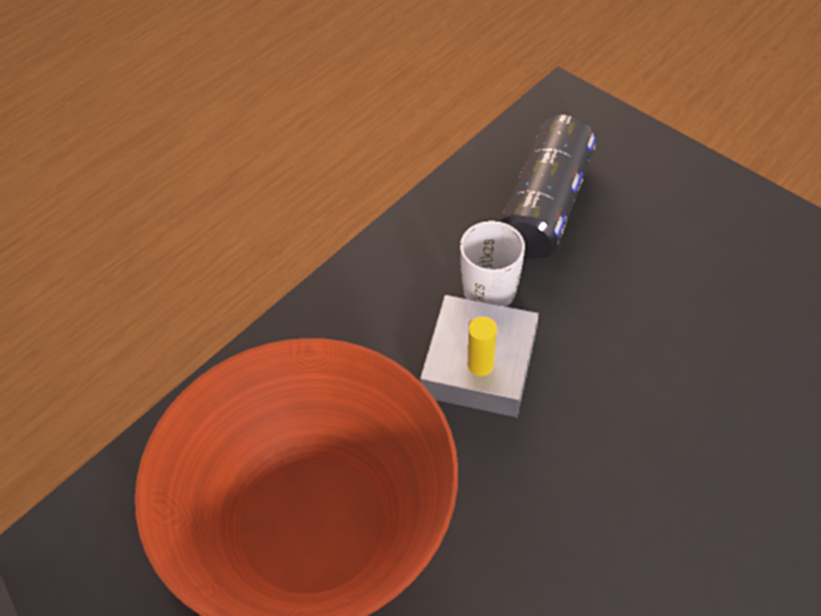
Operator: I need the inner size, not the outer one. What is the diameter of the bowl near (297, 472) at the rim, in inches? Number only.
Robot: 8.0
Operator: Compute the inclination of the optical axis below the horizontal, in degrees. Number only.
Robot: 55
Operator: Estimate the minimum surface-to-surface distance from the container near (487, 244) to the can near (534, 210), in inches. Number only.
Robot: 0.6
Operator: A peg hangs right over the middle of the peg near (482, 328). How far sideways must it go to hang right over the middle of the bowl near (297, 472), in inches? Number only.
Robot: 6.7
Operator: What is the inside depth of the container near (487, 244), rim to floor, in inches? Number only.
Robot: 2.2
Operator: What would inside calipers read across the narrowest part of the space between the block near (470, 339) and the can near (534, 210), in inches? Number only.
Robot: 2.7
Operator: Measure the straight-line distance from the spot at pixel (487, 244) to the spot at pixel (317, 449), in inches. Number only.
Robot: 8.7
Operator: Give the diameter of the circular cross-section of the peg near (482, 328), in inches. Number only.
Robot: 0.8
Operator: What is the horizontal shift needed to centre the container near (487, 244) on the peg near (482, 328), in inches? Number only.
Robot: 3.6
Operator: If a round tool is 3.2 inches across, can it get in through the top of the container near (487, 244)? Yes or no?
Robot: no
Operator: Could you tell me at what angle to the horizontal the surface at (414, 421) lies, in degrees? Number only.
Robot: 62
